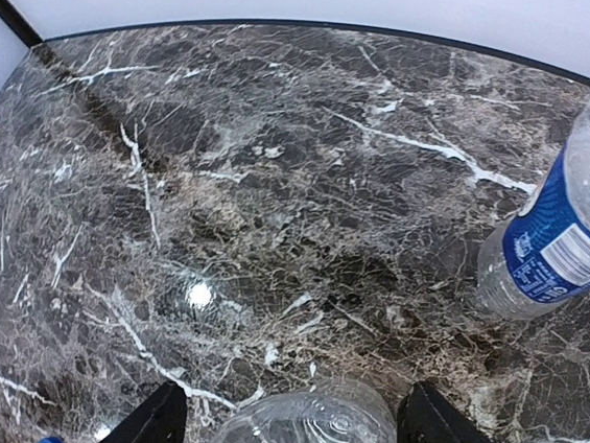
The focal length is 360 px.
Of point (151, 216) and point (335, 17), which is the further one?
point (335, 17)

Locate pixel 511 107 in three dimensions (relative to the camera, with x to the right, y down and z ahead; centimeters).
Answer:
(19.5, -10.3, 27.1)

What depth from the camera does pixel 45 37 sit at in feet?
1.887

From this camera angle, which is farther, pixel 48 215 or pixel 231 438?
pixel 48 215

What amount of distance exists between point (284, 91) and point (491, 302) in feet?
0.834

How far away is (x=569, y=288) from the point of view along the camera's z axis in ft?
0.412

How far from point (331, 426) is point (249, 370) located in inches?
2.73

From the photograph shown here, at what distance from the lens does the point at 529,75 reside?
0.916ft

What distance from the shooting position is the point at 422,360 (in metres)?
0.215

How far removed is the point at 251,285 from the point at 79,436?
212mm

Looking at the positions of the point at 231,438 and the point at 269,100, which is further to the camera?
the point at 269,100

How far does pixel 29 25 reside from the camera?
1.787 ft

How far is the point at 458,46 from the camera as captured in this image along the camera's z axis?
0.308m

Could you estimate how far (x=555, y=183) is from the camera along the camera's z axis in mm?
109

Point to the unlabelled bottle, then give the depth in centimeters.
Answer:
(305, 439), 21.0 centimeters

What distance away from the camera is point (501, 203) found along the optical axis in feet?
0.795

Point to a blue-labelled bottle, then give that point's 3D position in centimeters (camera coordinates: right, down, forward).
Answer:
(562,236), at (10.1, 0.6, 10.9)

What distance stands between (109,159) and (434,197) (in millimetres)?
321

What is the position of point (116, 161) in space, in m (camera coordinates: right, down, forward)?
(-0.187, -0.063, 0.341)
